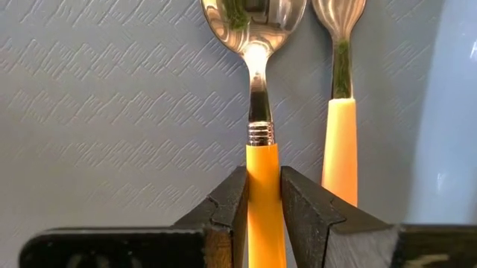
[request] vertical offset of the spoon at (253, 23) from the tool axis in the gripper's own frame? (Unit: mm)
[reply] Up 63 mm
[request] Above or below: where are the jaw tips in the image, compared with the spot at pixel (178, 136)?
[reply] Below
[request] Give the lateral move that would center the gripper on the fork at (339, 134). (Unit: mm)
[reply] Right 31 mm
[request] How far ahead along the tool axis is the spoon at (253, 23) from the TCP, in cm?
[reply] About 0.6 cm
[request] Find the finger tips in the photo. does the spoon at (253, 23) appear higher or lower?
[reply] Higher
